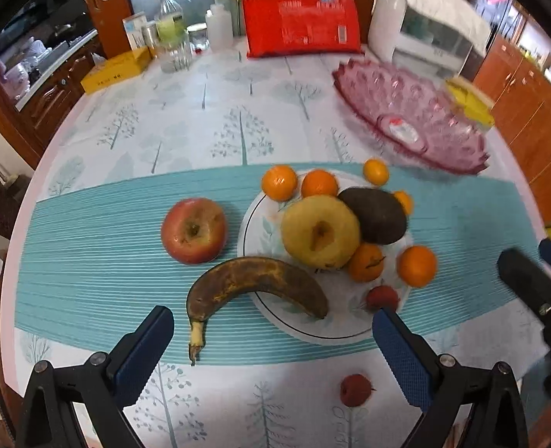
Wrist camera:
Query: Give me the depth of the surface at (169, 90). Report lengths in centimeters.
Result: The camera is 38.4 cm from the surface at (169, 90).
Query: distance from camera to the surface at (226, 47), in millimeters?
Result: It's about 468 mm away.
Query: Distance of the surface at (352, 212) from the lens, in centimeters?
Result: I'd say 21.2 cm.
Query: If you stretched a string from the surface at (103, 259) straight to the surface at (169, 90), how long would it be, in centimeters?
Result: Estimated: 34.2 cm.
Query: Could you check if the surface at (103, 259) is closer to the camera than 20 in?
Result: Yes.
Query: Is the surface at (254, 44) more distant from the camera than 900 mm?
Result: No.
